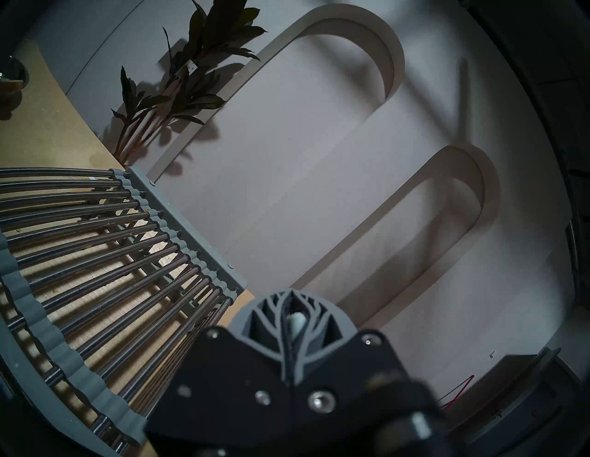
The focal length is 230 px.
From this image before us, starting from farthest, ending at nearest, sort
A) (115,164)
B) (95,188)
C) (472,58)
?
1. (472,58)
2. (115,164)
3. (95,188)

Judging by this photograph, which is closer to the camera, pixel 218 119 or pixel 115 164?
pixel 115 164

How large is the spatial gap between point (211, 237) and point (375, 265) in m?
1.357

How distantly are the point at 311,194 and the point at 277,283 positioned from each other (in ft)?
2.272

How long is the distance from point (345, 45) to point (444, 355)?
274.5 cm

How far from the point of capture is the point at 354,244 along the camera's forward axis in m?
1.791

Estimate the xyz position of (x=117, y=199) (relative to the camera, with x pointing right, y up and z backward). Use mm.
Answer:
(-191, 32, -224)

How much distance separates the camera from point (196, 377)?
0.060 meters

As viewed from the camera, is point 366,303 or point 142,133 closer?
point 142,133

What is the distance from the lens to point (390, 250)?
180.9 cm

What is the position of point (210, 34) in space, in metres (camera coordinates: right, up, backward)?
(-0.451, 1.076, -1.063)

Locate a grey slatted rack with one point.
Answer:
(95, 256)

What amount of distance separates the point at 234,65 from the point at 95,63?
1365 millimetres

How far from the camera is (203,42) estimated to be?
1.141 m

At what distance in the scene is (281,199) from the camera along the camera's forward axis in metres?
1.504

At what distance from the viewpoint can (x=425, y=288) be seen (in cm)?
169.6

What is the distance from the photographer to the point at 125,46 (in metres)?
1.409

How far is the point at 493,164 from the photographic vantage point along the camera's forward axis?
1.484 metres
